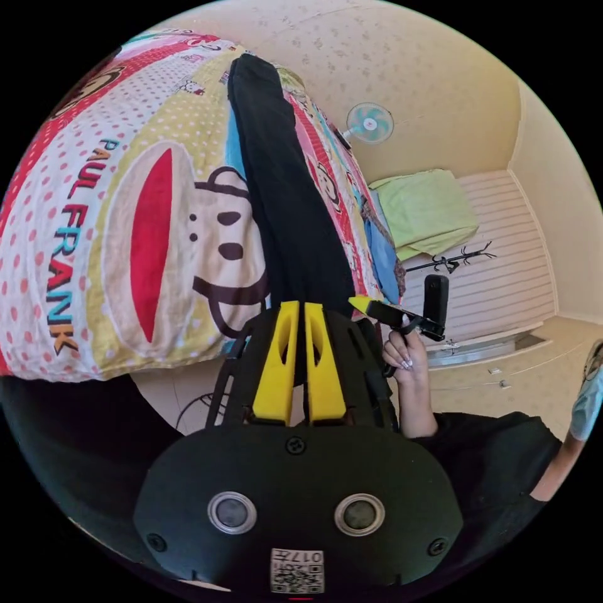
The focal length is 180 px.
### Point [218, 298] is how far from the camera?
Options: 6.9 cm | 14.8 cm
14.8 cm

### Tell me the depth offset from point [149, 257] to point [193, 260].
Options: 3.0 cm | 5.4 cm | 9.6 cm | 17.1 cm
3.0 cm

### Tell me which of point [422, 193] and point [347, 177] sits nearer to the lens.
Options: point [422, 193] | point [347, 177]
point [347, 177]

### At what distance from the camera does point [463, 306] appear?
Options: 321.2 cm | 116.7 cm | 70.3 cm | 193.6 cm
193.6 cm

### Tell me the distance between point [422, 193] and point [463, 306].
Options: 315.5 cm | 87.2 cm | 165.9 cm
165.9 cm

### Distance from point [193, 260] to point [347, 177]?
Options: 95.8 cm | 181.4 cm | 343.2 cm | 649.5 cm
95.8 cm

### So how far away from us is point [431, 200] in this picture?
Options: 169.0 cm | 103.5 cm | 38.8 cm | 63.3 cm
169.0 cm

